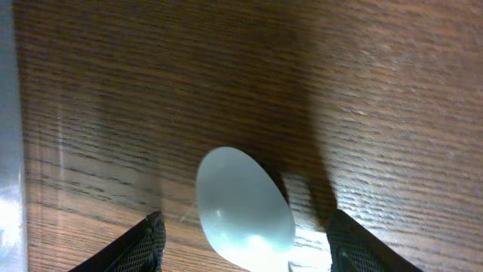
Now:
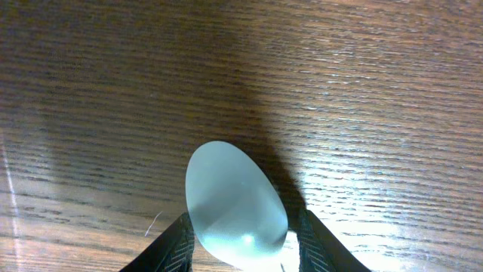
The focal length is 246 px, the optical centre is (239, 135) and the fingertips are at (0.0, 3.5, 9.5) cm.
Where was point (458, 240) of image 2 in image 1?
out of view
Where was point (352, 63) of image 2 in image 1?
[411, 71]
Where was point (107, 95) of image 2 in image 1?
[163, 81]
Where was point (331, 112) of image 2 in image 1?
[381, 119]
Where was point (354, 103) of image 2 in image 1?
[406, 112]
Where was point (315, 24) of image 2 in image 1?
[379, 30]
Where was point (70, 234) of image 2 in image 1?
[110, 212]
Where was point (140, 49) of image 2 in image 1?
[202, 39]
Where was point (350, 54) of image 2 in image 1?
[410, 63]
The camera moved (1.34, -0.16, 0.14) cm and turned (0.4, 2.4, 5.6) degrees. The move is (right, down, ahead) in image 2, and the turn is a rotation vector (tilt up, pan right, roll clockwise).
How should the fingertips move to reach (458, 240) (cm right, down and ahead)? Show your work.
In image 1: out of view, so can't triangulate
Depth by eye ≈ 10.2 cm
Right of the camera = (x − centre x) × depth ÷ focal length = (458 − 239) × 10.2 ÷ 246 = 9.1 cm
Down from the camera = (y − centre y) × depth ÷ focal length = (240 − 135) × 10.2 ÷ 246 = 4.4 cm
From the fingertips = (right, down, depth) − fingertips = (9.1, 4.4, 10.2) − (0.0, 3.5, 9.5) = (9.1, 0.9, 0.7) cm
Would closing now pinch that exact spot? no
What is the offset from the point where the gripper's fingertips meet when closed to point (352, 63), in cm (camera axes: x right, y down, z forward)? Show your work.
In image 1: (411, 71)
Lens distortion: small
Corrected for the turn = (411, 71) rotated by (-0.4, -2.4, -5.6) degrees = (389, 59)
Parallax in x = 389 − 352 = 37 px
Pixels from centre = 389 − 239 = 150 px
Depth = (focal length × move right − pixels from centre × move ahead) ÷ parallax = (246 × 1.34 − 150 × 0.14) ÷ 37 = (329.64 − 21) ÷ 37 = 308.64 ÷ 37 = 8.3 cm
Right of the camera = (x − centre x) × depth ÷ focal length = (352 − 239) × 8.3 ÷ 246 = 3.8 cm
Down from the camera = (y − centre y) × depth ÷ focal length = (63 − 135) × 8.3 ÷ 246 = -2.4 cm
From the fingertips = (right, down, depth) − fingertips = (3.8, -2.4, 8.3) − (0.0, 3.5, 9.5) = (3.8, -5.9, -1.2) cm
Would closing now pinch that exact spot? no
